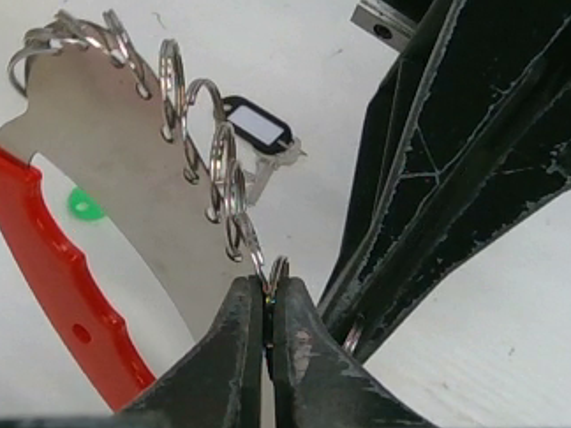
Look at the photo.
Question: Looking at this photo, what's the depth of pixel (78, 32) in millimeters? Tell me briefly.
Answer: The depth is 150 mm.

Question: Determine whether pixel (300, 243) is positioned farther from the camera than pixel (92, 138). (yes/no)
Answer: Yes

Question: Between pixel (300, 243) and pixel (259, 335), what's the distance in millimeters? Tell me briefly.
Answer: I get 223 mm.

